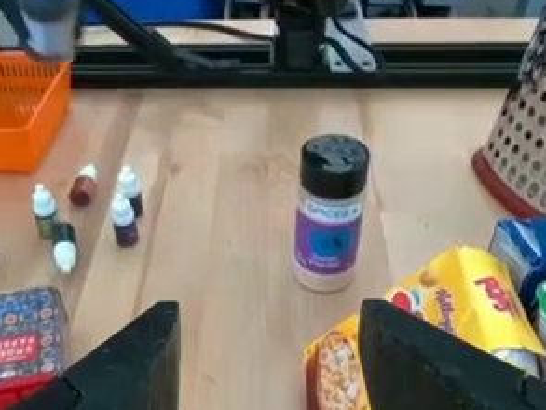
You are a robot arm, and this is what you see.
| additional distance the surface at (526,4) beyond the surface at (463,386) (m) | 2.547 |
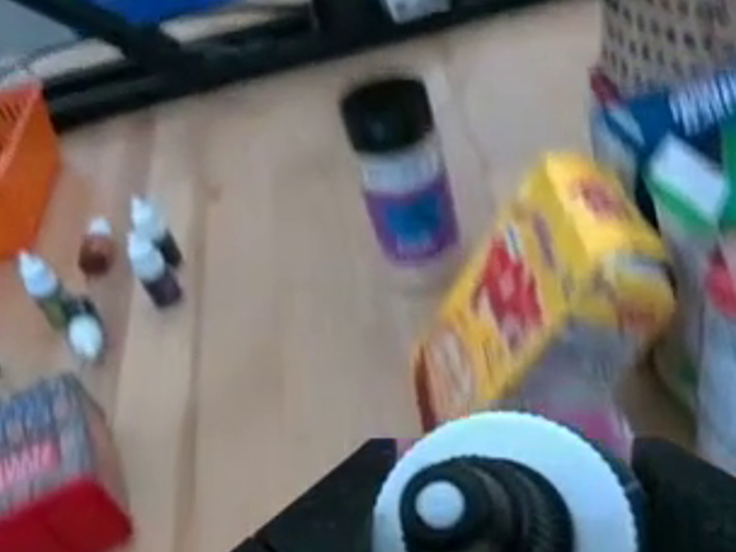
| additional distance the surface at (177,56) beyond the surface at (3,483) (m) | 0.322 |
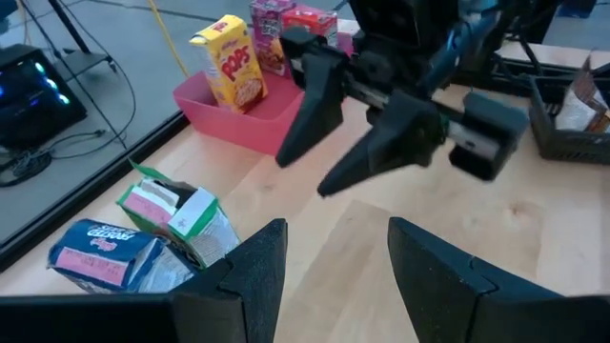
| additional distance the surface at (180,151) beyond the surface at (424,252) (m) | 0.374 |
